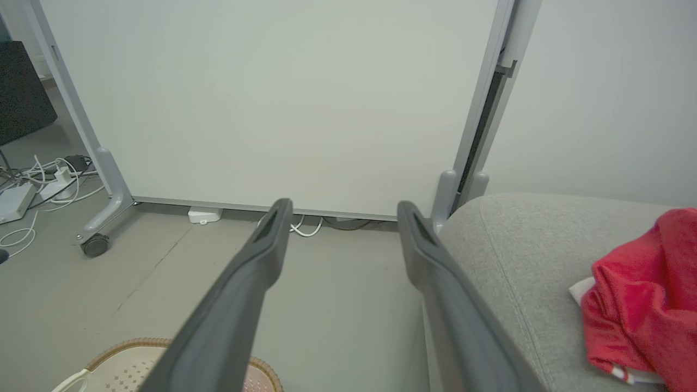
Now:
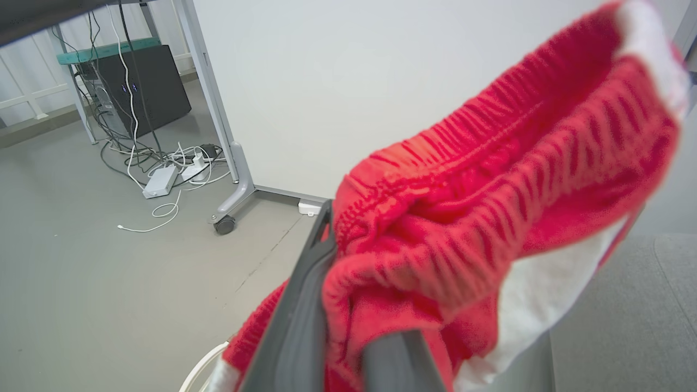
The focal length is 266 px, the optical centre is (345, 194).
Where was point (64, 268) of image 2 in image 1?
out of view
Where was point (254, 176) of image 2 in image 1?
[130, 186]
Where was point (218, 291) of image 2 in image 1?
[88, 320]
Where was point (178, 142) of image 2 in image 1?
[35, 156]
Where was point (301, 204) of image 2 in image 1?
[192, 213]
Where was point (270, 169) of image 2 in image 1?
[150, 176]
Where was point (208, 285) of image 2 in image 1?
[75, 315]
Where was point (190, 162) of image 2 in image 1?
[52, 178]
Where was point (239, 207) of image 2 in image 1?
[115, 223]
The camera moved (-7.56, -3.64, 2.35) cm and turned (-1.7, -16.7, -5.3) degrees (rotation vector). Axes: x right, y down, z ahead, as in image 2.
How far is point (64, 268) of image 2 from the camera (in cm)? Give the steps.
Same point in image 1: out of view, so can't triangulate
Estimated depth ≈ 79.8 cm
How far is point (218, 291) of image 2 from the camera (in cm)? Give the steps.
Same point in image 1: (88, 320)
Lens distortion: too large to triangulate
Estimated depth ≈ 69.2 cm
